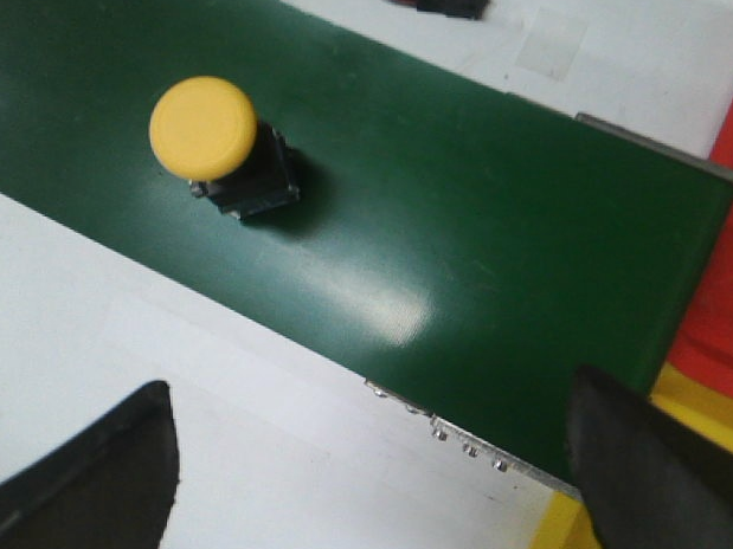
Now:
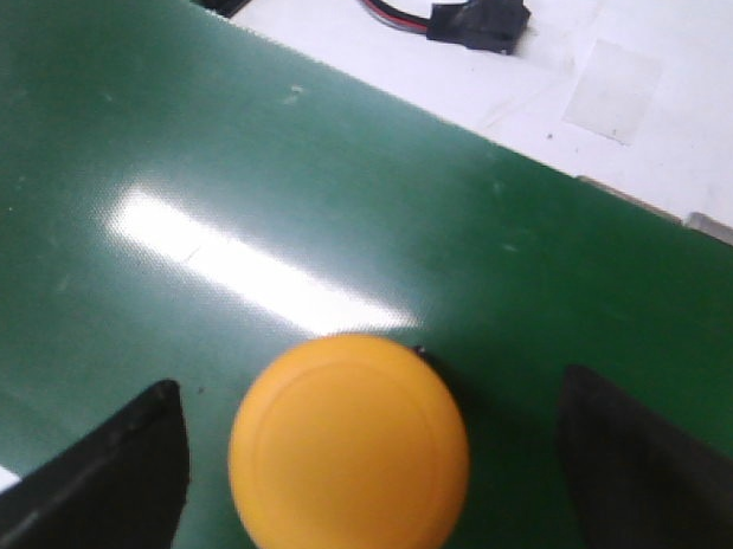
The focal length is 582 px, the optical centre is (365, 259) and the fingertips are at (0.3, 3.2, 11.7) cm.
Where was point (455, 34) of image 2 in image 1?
[437, 6]
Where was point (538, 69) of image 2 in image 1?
[497, 29]
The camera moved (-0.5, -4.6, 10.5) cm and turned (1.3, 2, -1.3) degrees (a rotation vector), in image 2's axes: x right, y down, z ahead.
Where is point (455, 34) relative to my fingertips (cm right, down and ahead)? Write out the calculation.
Same point in image 1: (437, 6)
Lens distortion: small
With the camera's turn undone = (437, 6) rotated by (-1.3, -2, 1.3) degrees = (421, 24)
Shift in x = 421 - 455 = -34 px
Pixels from centre = 421 - 365 = 56 px
Depth = (focal length · move right - pixels from centre · move ahead) / shift = (582 · (-0.5) - 56 · 10.5) / (-34) = (-291 - 588) / (-34) = -879 / (-34) = 25.9 cm
Right of the camera = (x - centre x) · depth / focal length = (455 - 365) · 25.9 / 582 = 4.0 cm
Down from the camera = (y - centre y) · depth / focal length = (34 - 259) · 25.9 / 582 = -10.0 cm
Offset = (right, down, depth) - fingertips = (4.0, -10.0, 25.9) - (0.3, 3.2, 11.7) = (3.7, -13.2, 14.2) cm
Between the fingers? no
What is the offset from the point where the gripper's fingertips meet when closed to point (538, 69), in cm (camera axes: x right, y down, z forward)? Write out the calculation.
Same point in image 1: (497, 29)
Lens distortion: small
With the camera's turn undone = (497, 29) rotated by (-1.3, -2, 1.3) degrees = (480, 49)
Shift in x = 480 - 538 = -58 px
Pixels from centre = 480 - 365 = 115 px
Depth = (focal length · move right - pixels from centre · move ahead) / shift = (582 · (-0.5) - 115 · 10.5) / (-58) = (-291 - 1207.5) / (-58) = -1498.5 / (-58) = 25.8 cm
Right of the camera = (x - centre x) · depth / focal length = (538 - 365) · 25.8 / 582 = 7.7 cm
Down from the camera = (y - centre y) · depth / focal length = (69 - 259) · 25.8 / 582 = -8.4 cm
Offset = (right, down, depth) - fingertips = (7.7, -8.4, 25.8) - (0.3, 3.2, 11.7) = (7.4, -11.6, 14.1) cm
Between the fingers? no
